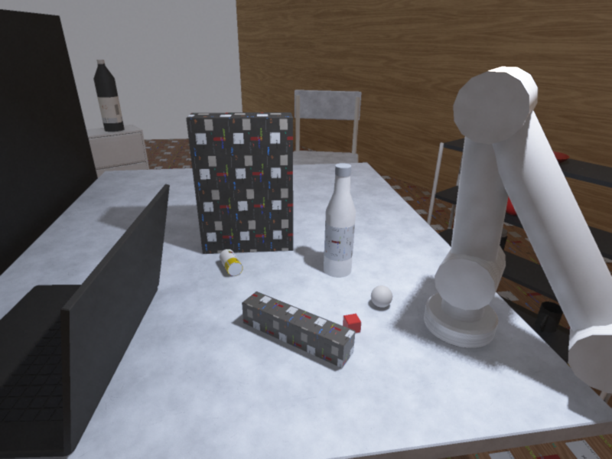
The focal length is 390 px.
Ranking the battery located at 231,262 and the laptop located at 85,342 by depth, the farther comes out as the battery.
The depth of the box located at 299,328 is 604 millimetres.
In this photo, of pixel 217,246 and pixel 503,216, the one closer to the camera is pixel 503,216.
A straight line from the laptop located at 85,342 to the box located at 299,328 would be 294 millimetres long.
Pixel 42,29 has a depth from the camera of 1095 millimetres.
